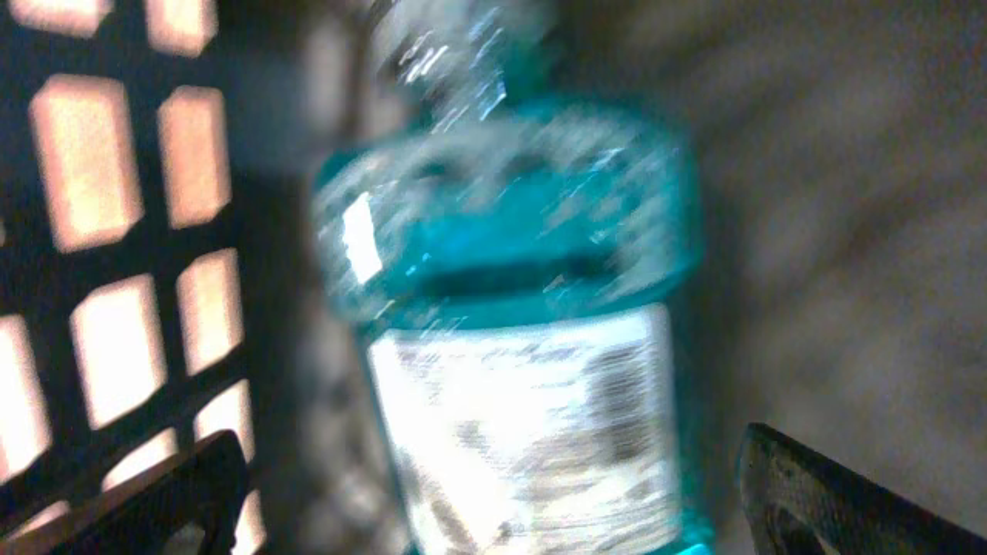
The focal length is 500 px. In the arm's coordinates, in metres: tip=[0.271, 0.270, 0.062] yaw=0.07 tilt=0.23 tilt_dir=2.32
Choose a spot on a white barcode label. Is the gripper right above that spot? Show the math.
White barcode label: at (529, 409)
Going straight down, the gripper lands at: (496, 428)
Error right in the image ≈ 0.006 m
Error up in the image ≈ 0.005 m
Image right, in the arm's axes = (cos(yaw), sin(yaw)) = (cos(0.07), sin(0.07)) = (0.998, 0.070)
Image up, in the arm's axes = (-sin(yaw), cos(yaw)) = (-0.070, 0.998)
Move = error right × image right + error up × image up = 0.006 × (0.998, 0.070) + 0.005 × (-0.070, 0.998) = (0.006, 0.005) m
New position = tip + move = (0.271, 0.270) + (0.006, 0.005) = (0.277, 0.275) m
Distance to move = √(0.006² + 0.005²) = 0.008 m
Lined up (within 0.02 m)? 0.008 < 0.02, so yes
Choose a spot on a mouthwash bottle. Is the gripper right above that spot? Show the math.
Mouthwash bottle: at (509, 349)
Going straight down, the gripper lands at: (496, 428)
Error right in the image ≈ 0.002 m
Error up in the image ≈ 0.018 m
Image right, in the arm's axes = (cos(yaw), sin(yaw)) = (cos(0.07), sin(0.07)) = (0.998, 0.070)
Image up, in the arm's axes = (-sin(yaw), cos(yaw)) = (-0.070, 0.998)
Move = error right × image right + error up × image up = 0.002 × (0.998, 0.070) + 0.018 × (-0.070, 0.998) = (0.001, 0.018) m
New position = tip + move = (0.271, 0.270) + (0.001, 0.018) = (0.272, 0.288) m
Distance to move = √(0.001² + 0.018²) = 0.018 m
Lined up (within 0.02 m)? 0.018 < 0.02, so yes
